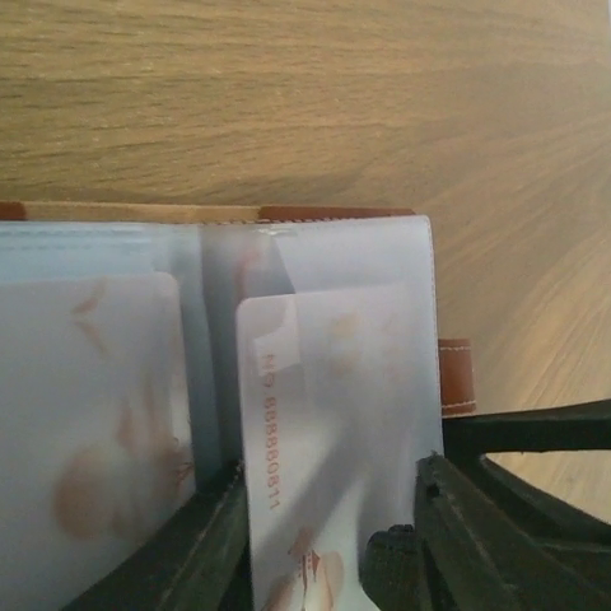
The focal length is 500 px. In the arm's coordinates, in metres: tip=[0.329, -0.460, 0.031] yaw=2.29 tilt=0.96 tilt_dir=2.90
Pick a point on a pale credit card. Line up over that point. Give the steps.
Pale credit card: at (340, 416)
Spot straight below the gripper: (326, 487)
Gap right in the picture ~ 0.004 m
Gap up in the picture ~ 0.014 m
Picture right, in the arm's axes = (cos(yaw), sin(yaw)) = (cos(2.29), sin(2.29)) = (-0.659, 0.752)
Picture up, in the arm's axes = (-sin(yaw), cos(yaw)) = (-0.752, -0.659)
Move = gap right * picture right + gap up * picture up = 0.004 * (-0.659, 0.752) + 0.014 * (-0.752, -0.659) = (-0.013, -0.006) m
Goal = tip + move = (0.329, -0.460) + (-0.013, -0.006) = (0.316, -0.466) m
Distance to move = sqrt((-0.013)**2 + (-0.006)**2) = 0.014 m
Lined up already (within 0.02 m)? 0.014 < 0.02, so yes
